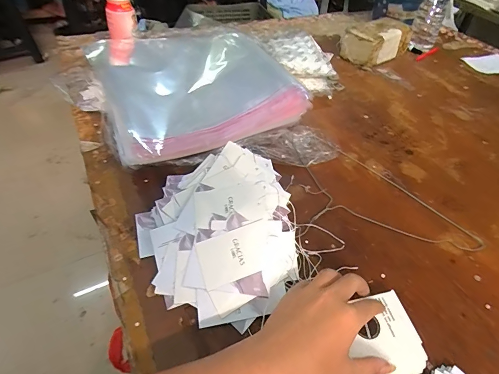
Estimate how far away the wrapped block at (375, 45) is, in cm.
93.0
